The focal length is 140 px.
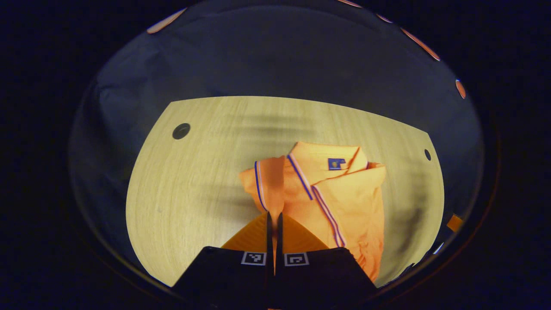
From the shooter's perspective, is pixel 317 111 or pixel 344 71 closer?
pixel 344 71

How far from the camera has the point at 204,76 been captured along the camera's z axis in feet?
0.879

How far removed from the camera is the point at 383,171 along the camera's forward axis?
0.726 feet

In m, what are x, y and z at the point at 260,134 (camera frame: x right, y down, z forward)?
(-0.035, -0.061, 0.295)

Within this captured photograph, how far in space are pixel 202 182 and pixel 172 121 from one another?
24.4cm

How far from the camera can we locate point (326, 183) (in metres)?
0.228

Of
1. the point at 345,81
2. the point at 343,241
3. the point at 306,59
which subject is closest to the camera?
the point at 343,241

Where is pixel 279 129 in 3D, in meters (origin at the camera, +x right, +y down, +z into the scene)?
(0.007, -0.076, 0.305)

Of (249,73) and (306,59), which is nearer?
(306,59)

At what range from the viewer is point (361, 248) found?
175 mm

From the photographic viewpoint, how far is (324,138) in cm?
29.8

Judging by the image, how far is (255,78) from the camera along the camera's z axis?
11.40 inches

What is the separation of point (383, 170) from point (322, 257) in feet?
0.830

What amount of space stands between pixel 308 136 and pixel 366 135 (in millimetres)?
172

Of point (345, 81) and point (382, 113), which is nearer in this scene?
point (345, 81)

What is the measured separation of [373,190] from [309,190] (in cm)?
14.1

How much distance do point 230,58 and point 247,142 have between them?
23.5 cm

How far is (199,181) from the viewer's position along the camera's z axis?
231mm

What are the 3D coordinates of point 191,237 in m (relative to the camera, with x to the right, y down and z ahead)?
(-0.154, 0.161, 0.176)

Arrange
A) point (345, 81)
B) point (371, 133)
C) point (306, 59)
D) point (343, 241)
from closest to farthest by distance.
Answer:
point (343, 241) < point (306, 59) < point (345, 81) < point (371, 133)

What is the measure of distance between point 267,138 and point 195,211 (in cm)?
22.0

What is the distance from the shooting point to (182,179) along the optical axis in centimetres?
22.9

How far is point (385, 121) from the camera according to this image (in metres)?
0.343
